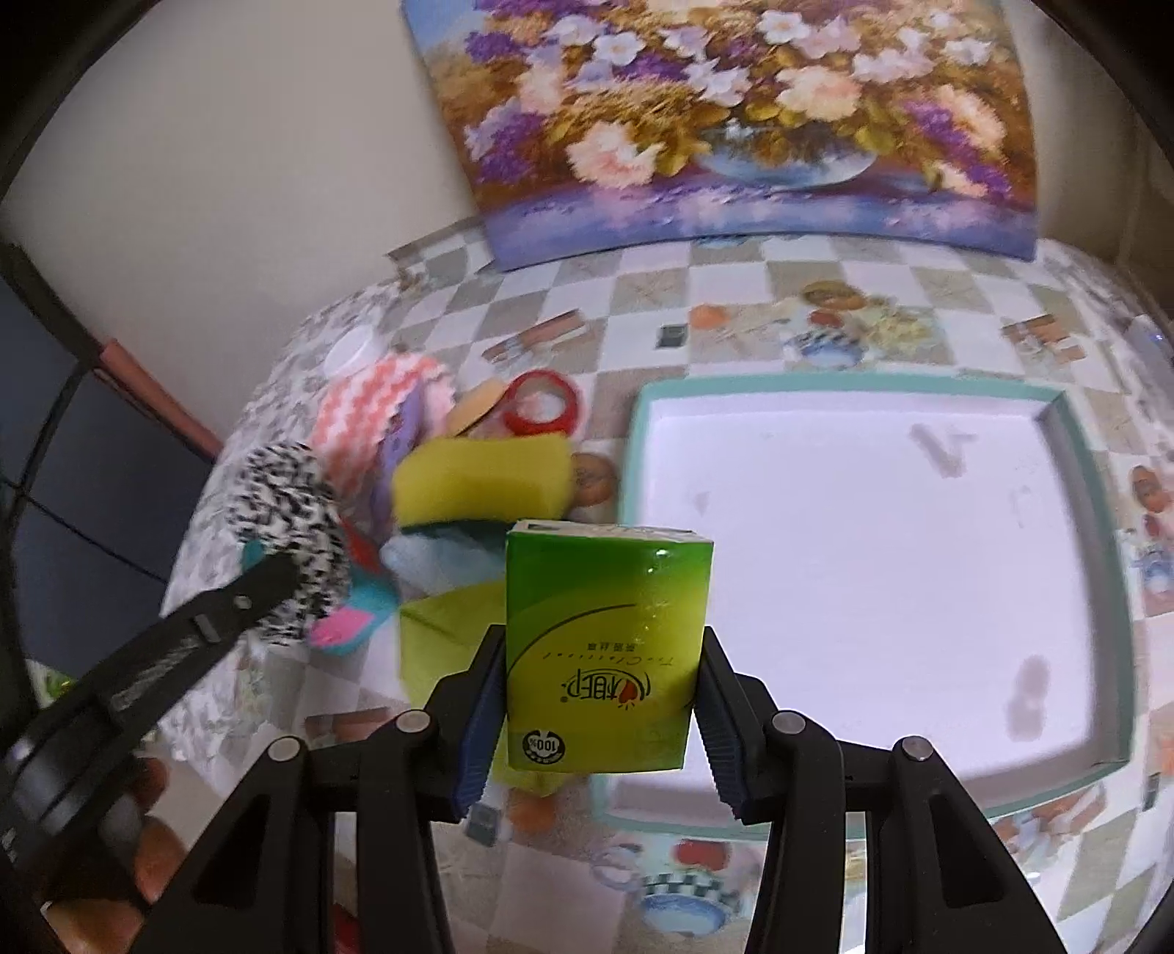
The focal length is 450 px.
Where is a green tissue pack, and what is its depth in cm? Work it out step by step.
Location: (608, 646)
Edges: (506, 652), (698, 662)
Size in the image = √((698 − 506)² + (662 − 652)²) = 192 px
Physical size ≈ 4.5 cm
Depth = focal length × physical size ÷ size in the image = 450 × 4.5 ÷ 192 = 10.5 cm
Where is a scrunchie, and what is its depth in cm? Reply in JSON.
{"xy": [290, 514], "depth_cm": 16.3}
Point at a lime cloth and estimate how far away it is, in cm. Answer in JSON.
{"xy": [447, 630], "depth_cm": 22.3}
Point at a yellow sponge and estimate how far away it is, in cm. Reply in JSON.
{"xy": [483, 478], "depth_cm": 22.6}
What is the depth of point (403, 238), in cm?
52.0
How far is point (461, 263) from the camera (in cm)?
47.9
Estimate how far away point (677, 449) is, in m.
0.27
